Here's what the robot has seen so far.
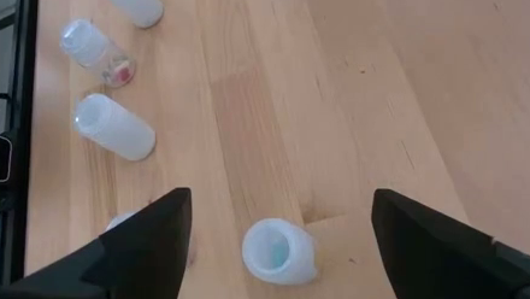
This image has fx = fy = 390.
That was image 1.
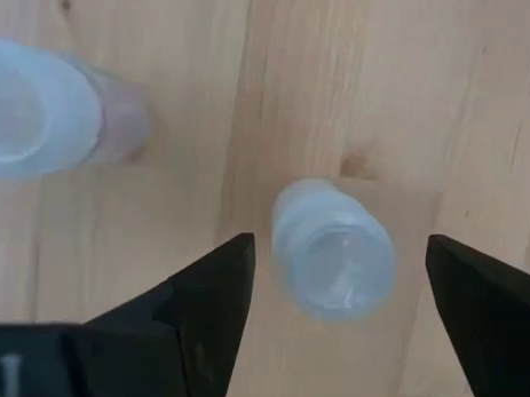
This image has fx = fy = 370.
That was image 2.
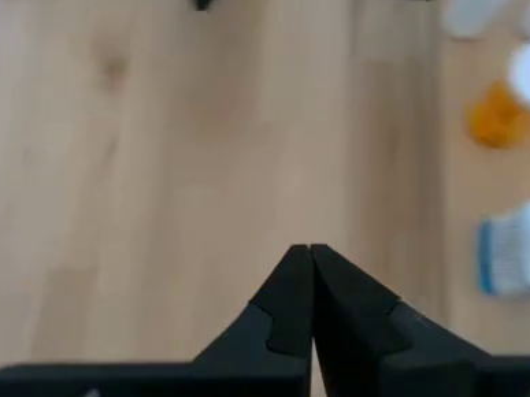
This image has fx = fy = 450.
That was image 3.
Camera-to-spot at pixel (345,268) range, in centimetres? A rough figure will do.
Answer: 9 cm
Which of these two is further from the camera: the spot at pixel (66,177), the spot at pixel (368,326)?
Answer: The spot at pixel (66,177)
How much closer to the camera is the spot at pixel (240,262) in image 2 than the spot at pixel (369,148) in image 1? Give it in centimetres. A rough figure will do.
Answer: 16 cm
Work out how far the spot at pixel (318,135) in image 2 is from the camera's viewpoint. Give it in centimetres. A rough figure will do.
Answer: 15 cm
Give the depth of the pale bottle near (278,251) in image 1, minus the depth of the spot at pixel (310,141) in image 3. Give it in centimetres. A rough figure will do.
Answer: -25 cm
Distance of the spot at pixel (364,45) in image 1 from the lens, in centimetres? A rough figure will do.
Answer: 29 cm
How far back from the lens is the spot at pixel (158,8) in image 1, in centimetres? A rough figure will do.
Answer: 35 cm
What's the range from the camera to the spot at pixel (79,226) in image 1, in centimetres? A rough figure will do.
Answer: 31 cm
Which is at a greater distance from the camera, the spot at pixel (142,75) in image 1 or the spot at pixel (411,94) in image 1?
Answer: The spot at pixel (142,75) in image 1
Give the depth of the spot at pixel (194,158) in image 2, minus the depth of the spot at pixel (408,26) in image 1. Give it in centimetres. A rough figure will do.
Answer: -13 cm
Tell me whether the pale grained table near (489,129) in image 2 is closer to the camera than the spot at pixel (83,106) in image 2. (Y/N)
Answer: N
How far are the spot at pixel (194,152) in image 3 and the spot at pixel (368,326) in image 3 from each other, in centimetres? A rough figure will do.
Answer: 40 cm
